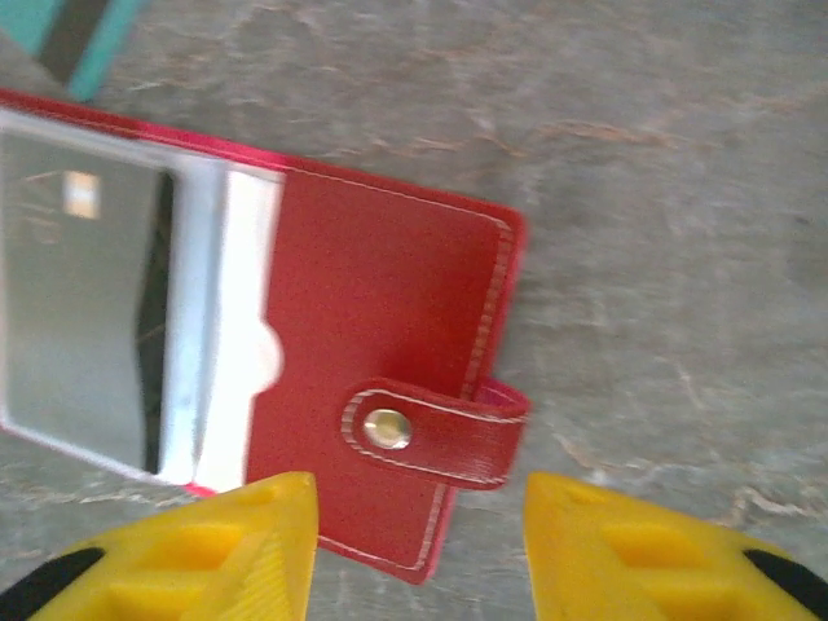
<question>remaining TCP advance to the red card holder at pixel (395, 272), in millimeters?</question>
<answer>42 mm.</answer>
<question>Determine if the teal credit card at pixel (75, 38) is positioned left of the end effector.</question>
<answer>Yep.</answer>
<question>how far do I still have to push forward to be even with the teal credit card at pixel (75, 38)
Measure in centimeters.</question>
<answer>7.8 cm.</answer>
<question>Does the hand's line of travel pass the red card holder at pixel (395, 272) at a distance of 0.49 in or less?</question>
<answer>Nope.</answer>
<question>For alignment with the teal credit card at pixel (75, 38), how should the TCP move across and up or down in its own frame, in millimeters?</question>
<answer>Left: 89 mm, then up: 78 mm.</answer>
